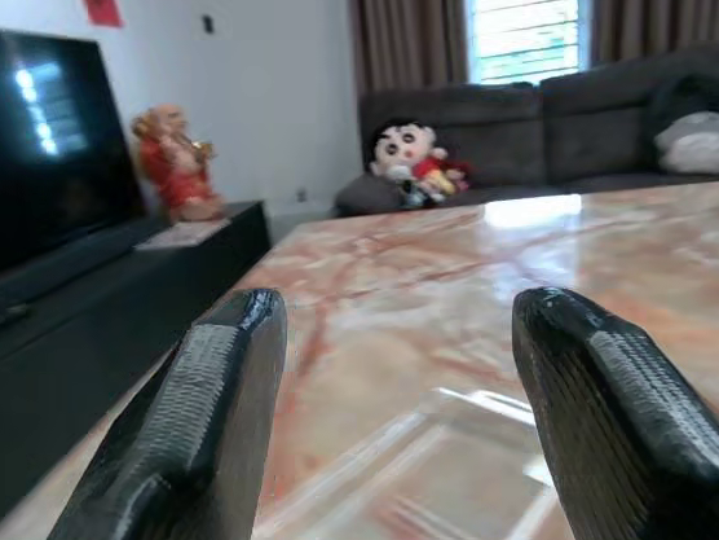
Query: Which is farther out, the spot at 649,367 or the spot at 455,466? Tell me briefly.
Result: The spot at 455,466 is the more distant one.
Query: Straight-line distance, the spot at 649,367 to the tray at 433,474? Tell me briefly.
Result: Around 281 mm.
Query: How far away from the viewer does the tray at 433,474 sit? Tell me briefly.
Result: I'd say 323 mm.
